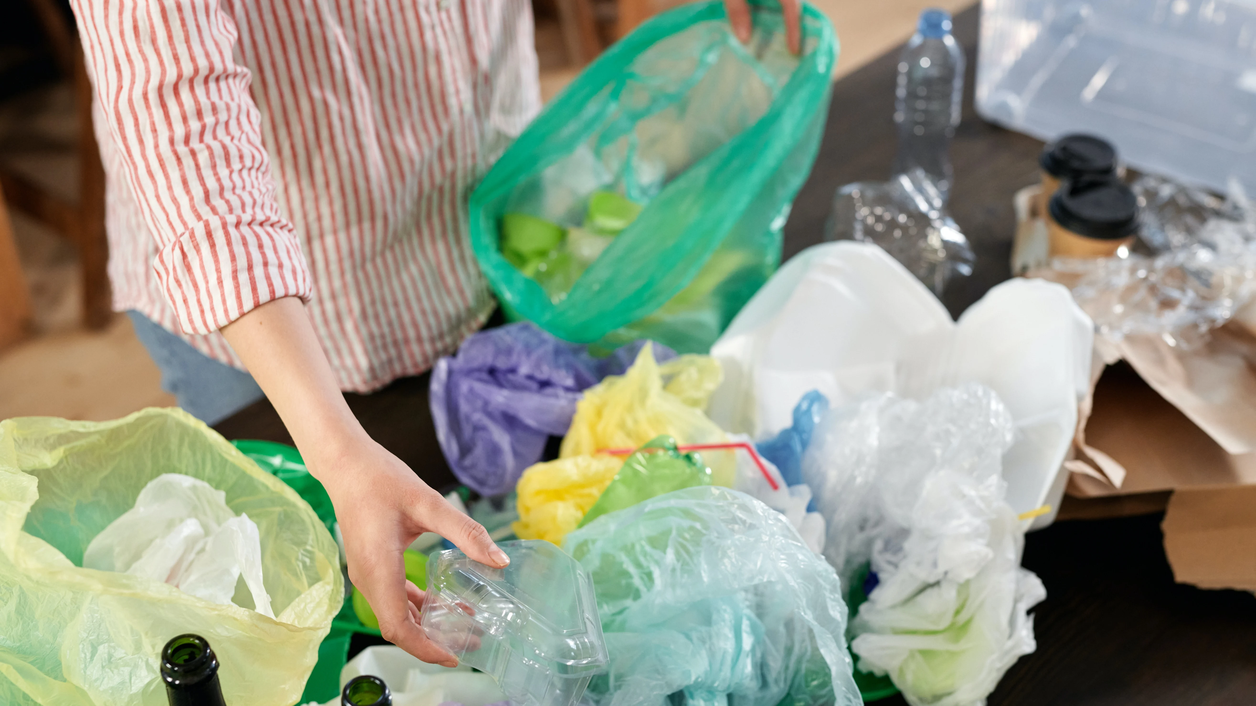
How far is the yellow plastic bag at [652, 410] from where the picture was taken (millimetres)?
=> 1262mm
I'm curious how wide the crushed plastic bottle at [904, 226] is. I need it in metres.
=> 0.088m
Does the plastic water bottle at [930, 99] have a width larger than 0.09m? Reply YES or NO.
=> NO
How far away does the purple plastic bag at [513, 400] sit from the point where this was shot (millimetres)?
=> 1320mm
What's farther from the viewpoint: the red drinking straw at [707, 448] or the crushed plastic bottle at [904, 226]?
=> the crushed plastic bottle
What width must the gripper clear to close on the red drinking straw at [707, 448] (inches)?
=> 0.2in
